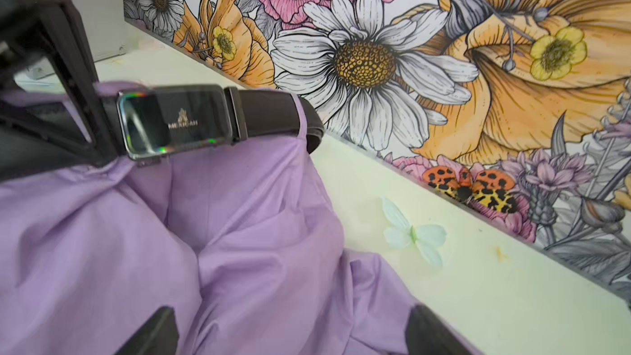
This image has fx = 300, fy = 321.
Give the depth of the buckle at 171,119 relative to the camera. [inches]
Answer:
7.4 inches.
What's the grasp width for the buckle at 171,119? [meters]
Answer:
0.039 meters.
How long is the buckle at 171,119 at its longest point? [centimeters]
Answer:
7.3 centimeters.
